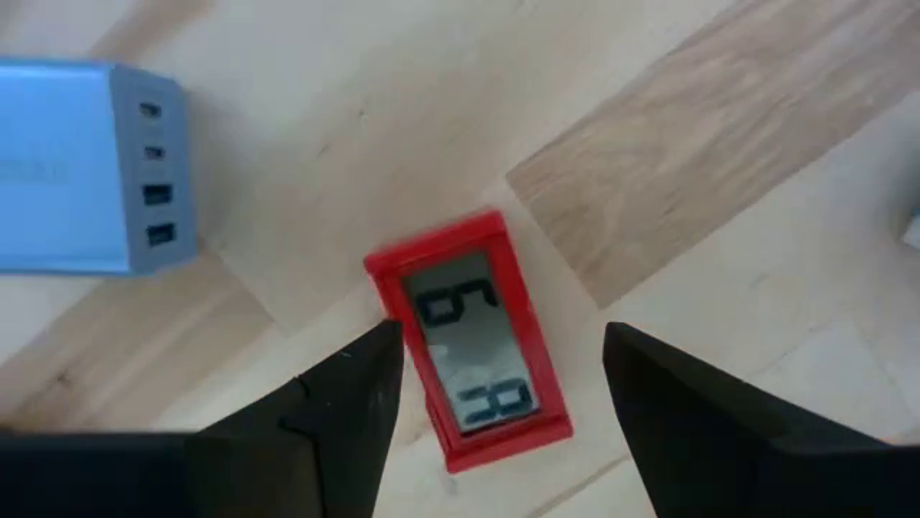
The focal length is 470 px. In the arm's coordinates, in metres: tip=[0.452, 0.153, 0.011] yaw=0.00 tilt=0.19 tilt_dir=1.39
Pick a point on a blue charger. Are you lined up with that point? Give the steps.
Blue charger: at (79, 170)
Where the gripper would land: (502, 332)
Gap right in the picture ≈ -0.086 m
Gap up in the picture ≈ 0.039 m
Picture right, in the arm's axes = (cos(yaw), sin(yaw)) = (cos(0.00), sin(0.00)) = (1.000, 0.000)
Picture up, in the arm's axes = (-sin(yaw), cos(yaw)) = (0.000, 1.000)
Move = gap right × picture right + gap up × picture up = -0.086 × (1.000, 0.000) + 0.039 × (0.000, 1.000) = (-0.086, 0.039) m
New position = tip + move = (0.452, 0.153) + (-0.086, 0.039) = (0.366, 0.192) m
Distance to move = √((-0.086)² + 0.039²) = 0.094 m
Lined up (within 0.02 m)? 0.094 ≥ 0.02, so no
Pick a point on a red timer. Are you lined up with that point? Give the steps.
Red timer: at (475, 350)
Where the gripper would land: (502, 332)
Gap right in the picture ≈ -0.007 m
Gap up in the picture ≈ -0.005 m
Picture right, in the arm's axes = (cos(yaw), sin(yaw)) = (cos(0.00), sin(0.00)) = (1.000, 0.000)
Picture up, in the arm's axes = (-sin(yaw), cos(yaw)) = (0.000, 1.000)
Move = gap right × picture right + gap up × picture up = -0.007 × (1.000, 0.000) + (-0.005) × (0.000, 1.000) = (-0.007, -0.005) m
New position = tip + move = (0.452, 0.153) + (-0.007, -0.005) = (0.445, 0.148) m
Distance to move = √((-0.007)² + (-0.005)²) = 0.009 m
Lined up (within 0.02 m)? 0.009 < 0.02, so yes
